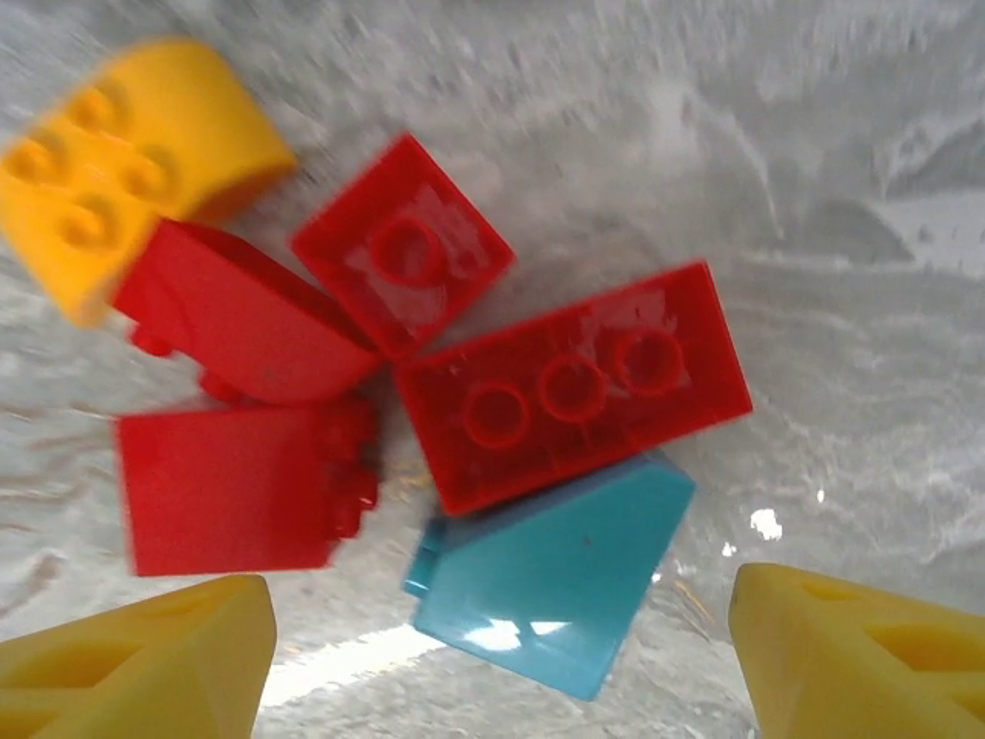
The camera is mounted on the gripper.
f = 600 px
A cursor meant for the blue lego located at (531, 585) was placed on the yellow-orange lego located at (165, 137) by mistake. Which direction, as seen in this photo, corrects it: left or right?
right

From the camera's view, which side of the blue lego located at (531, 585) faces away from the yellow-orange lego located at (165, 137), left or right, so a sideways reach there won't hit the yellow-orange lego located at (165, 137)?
right

